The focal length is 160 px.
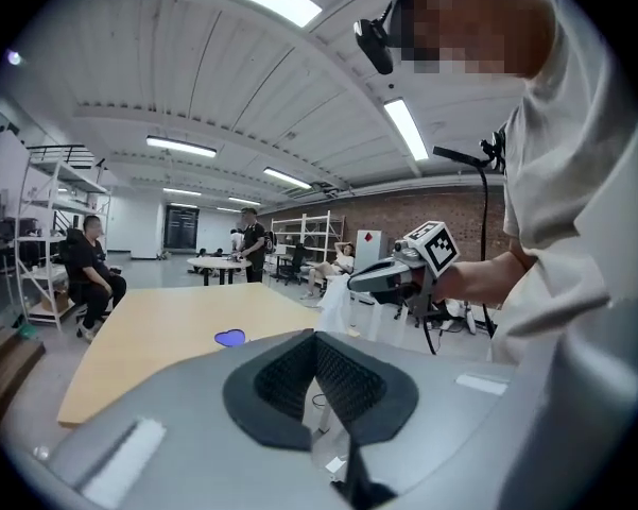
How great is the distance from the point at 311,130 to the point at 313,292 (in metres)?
3.302

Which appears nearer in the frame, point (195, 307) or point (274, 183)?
point (195, 307)

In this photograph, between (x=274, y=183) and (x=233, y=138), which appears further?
(x=274, y=183)

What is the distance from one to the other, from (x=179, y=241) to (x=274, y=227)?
3.862m

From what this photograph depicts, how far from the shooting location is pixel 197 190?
449.6 centimetres

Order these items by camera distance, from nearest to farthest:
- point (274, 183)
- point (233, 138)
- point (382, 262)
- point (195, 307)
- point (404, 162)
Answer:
point (382, 262) < point (195, 307) < point (233, 138) < point (404, 162) < point (274, 183)

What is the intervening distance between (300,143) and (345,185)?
6.459ft

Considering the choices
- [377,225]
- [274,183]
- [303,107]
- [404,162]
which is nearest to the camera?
[303,107]

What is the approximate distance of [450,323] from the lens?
6.967 feet

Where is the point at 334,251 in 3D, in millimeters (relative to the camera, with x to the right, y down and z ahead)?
(450, -105, 4487)

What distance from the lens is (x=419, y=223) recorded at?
3104mm

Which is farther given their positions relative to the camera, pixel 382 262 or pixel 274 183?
pixel 274 183

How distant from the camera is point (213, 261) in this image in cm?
219.4

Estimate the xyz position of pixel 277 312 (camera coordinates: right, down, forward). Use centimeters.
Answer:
(-22.6, 32.0, 83.3)

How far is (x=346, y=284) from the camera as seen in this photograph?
0.277m

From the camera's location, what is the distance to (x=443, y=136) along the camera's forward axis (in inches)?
68.89

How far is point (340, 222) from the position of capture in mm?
4579

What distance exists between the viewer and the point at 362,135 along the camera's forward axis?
2.197 m

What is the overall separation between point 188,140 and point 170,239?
4545mm

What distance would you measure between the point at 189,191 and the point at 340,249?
5.281 meters

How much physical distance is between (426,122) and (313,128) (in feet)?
5.481

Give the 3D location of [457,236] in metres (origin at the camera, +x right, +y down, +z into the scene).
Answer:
(2.698, -0.352, 2.580)

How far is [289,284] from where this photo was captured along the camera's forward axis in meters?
4.386
